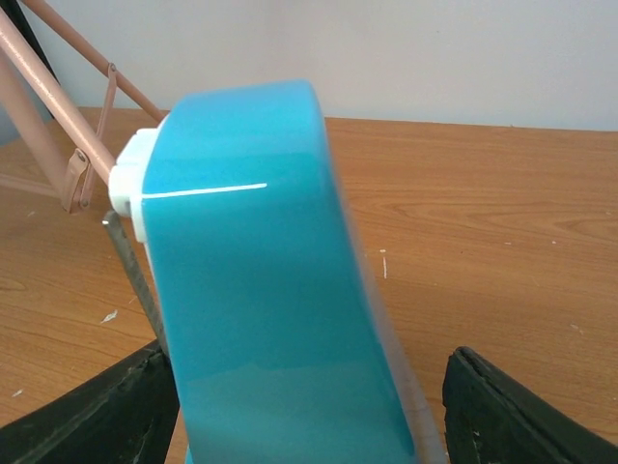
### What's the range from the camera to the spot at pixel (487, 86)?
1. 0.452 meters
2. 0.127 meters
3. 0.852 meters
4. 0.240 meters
1. 0.452 meters

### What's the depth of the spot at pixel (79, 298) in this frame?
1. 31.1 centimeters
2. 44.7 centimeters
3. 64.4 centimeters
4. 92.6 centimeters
1. 31.1 centimeters

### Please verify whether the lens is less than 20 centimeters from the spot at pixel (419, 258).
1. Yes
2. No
2. No

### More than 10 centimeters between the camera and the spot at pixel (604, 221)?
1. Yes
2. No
1. Yes

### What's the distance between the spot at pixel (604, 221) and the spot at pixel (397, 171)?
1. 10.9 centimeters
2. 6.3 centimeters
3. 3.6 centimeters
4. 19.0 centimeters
4. 19.0 centimeters

